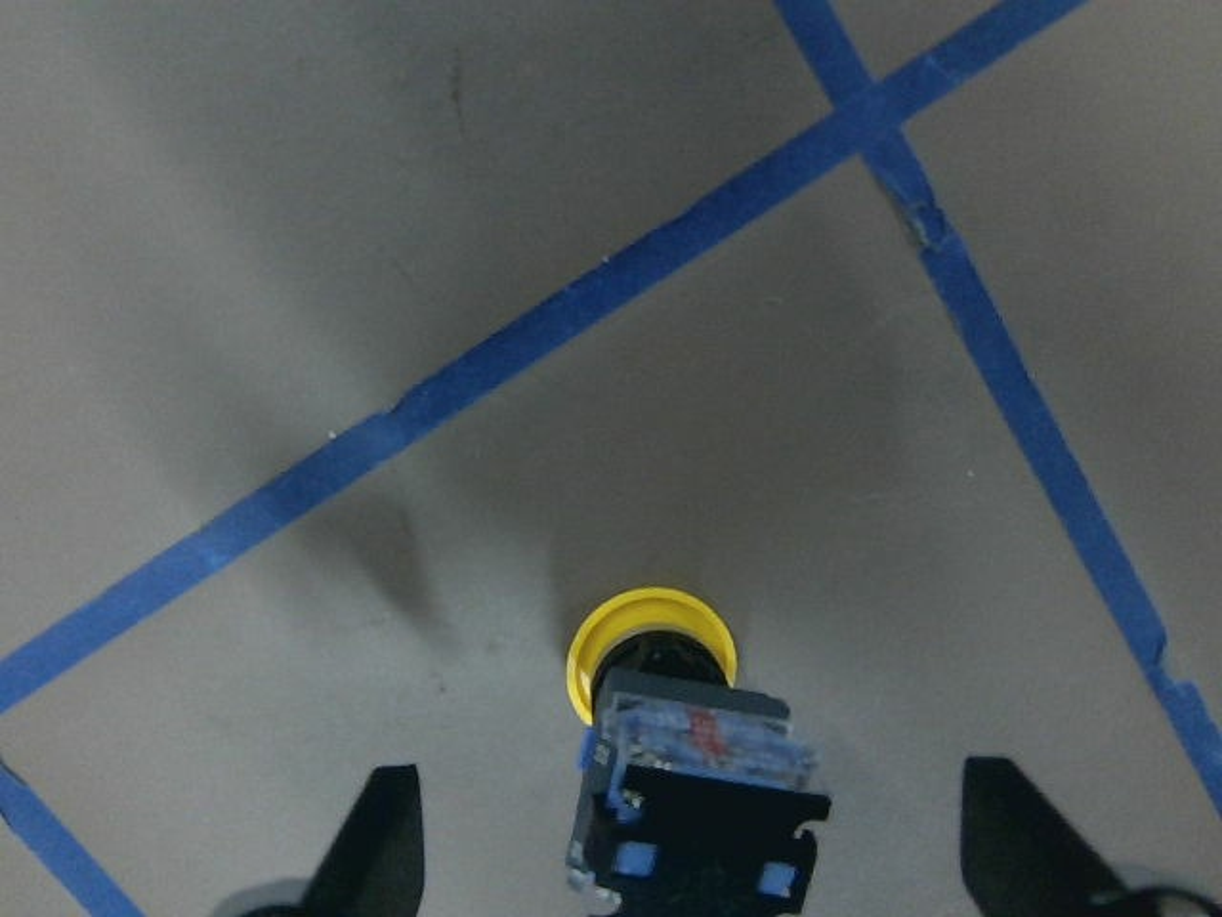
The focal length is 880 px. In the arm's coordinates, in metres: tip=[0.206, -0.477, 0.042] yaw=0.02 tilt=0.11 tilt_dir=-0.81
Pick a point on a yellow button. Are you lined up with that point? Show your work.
Yellow button: pixel (596, 637)
Where the gripper would land: (684, 779)
Error right in the image ≈ -0.014 m
Error up in the image ≈ 0.010 m
Image right, in the arm's axes = (cos(yaw), sin(yaw)) = (cos(0.02), sin(0.02)) = (1.000, 0.020)
Image up, in the arm's axes = (-sin(yaw), cos(yaw)) = (-0.020, 1.000)
Move = error right · image right + error up · image up = -0.014 · (1.000, 0.020) + 0.010 · (-0.020, 1.000) = (-0.014, 0.010) m
New position = tip + move = (0.206, -0.477) + (-0.014, 0.010) = (0.192, -0.467) m
Distance to move = √((-0.014)² + 0.010²) = 0.017 m
Lined up (within 0.02 m)? 0.017 < 0.02, so yes
